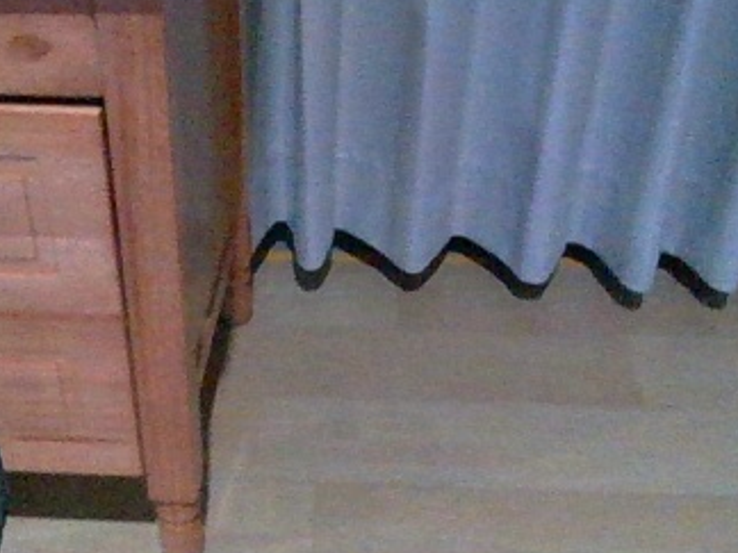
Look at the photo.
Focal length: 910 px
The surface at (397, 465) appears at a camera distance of 871 mm.
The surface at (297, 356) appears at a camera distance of 1015 mm.
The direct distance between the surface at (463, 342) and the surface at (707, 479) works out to 301 mm.
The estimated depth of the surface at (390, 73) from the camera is 967 mm.
